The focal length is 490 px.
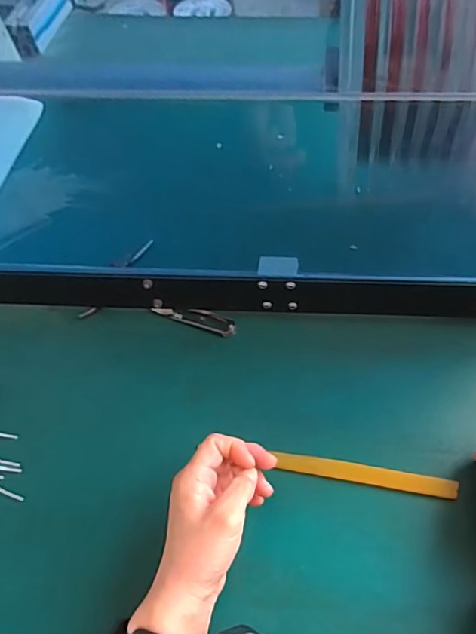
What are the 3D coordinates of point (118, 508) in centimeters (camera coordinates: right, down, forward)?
(-10.3, 17.3, 43.3)

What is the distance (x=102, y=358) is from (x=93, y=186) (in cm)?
26.7

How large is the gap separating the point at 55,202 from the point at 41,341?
0.197m

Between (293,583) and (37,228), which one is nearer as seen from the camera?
(293,583)

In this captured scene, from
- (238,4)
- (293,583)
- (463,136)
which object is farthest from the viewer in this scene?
(238,4)

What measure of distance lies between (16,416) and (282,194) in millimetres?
398

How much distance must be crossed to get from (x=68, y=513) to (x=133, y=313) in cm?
21.1

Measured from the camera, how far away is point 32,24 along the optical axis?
3.164ft

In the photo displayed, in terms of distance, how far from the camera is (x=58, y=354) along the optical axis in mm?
542

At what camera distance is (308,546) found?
370 millimetres

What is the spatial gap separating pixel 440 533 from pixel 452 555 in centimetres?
2.1

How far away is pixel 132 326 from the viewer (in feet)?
1.772

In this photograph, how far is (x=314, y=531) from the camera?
378mm

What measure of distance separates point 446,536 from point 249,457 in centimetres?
17.8

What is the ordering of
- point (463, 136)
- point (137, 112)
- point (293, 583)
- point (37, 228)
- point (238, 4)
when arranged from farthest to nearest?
point (238, 4) > point (137, 112) > point (37, 228) > point (463, 136) > point (293, 583)

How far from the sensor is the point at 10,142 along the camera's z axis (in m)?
0.781

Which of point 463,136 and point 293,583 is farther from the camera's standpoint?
point 463,136

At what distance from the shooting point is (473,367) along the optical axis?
0.458m

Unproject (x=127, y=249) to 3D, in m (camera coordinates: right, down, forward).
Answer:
(-0.119, -0.067, 0.625)

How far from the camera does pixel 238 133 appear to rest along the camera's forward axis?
2.460 feet

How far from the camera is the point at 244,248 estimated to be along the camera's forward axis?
2.070ft

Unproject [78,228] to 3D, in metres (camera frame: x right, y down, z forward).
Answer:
(-0.175, -0.090, 0.644)
